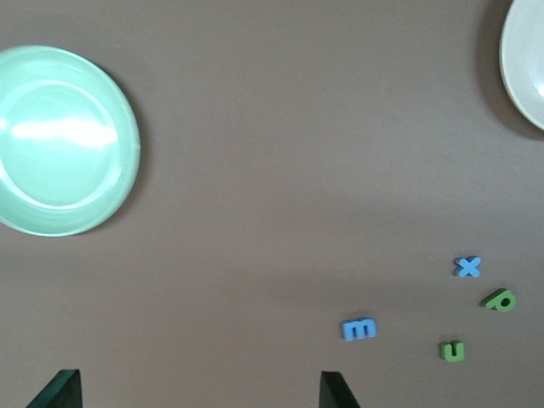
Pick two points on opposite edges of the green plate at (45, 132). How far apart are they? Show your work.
Physical size: about 19.8 cm
Opposite edges: (44, 47), (44, 235)
Size in the image = 235 - 47 = 188 px
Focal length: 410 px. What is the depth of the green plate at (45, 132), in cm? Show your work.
Distance = focal length * physical size / size in the image = 410 * 19.8 / 188 = 43.2 cm
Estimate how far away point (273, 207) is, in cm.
46.6
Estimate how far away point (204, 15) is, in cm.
43.0
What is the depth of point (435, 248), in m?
0.475
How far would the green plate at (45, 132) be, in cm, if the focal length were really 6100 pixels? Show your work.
Distance = focal length * physical size / size in the image = 6100 * 19.8 / 188 = 642.4 cm
